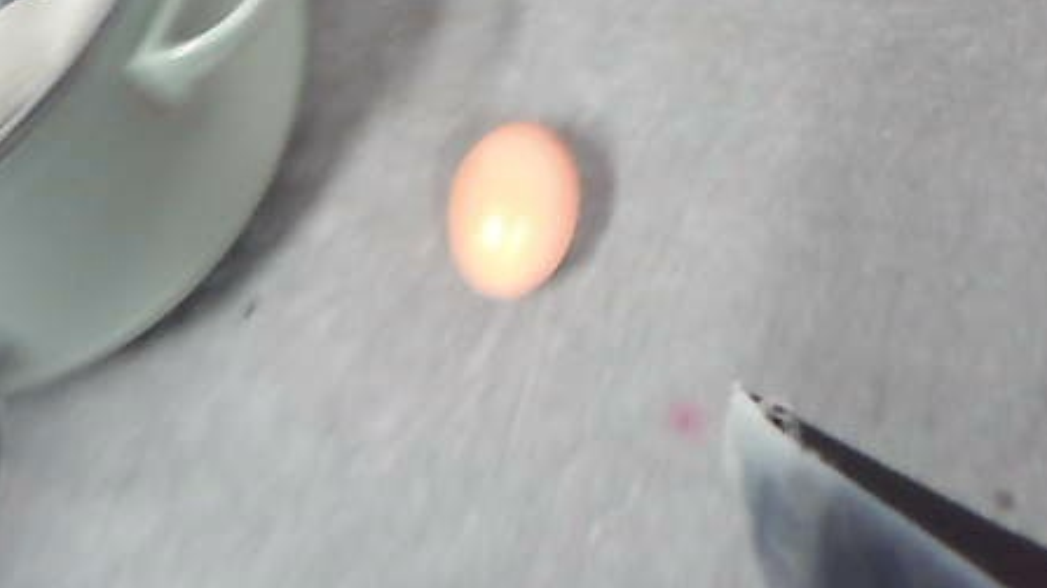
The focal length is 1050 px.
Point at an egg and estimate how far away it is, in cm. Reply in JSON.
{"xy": [511, 209], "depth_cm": 33.9}
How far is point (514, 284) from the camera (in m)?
0.343
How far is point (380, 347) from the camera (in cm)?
37.1
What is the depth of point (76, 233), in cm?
31.6
